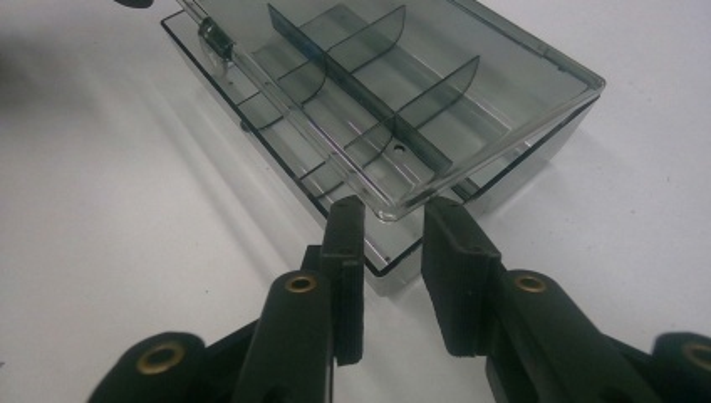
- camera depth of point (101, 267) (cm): 18
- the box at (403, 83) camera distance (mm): 219
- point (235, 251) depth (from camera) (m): 0.18
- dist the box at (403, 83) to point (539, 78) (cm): 8
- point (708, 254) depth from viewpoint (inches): 6
